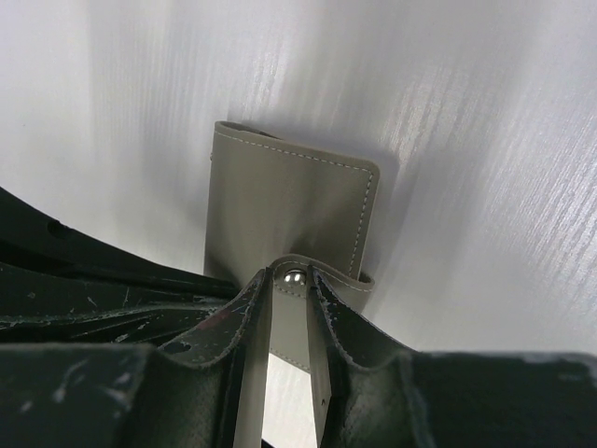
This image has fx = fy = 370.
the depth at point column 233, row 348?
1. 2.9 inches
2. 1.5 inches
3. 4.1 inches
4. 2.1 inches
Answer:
1
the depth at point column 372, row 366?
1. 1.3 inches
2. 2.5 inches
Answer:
2
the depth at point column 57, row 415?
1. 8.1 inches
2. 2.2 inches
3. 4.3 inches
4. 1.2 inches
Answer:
4
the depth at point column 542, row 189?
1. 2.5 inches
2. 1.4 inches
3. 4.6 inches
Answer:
3
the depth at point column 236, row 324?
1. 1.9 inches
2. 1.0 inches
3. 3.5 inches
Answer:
3
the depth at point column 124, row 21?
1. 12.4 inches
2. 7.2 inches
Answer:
2
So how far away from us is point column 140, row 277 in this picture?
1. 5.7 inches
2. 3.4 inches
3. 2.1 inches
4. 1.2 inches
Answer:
1
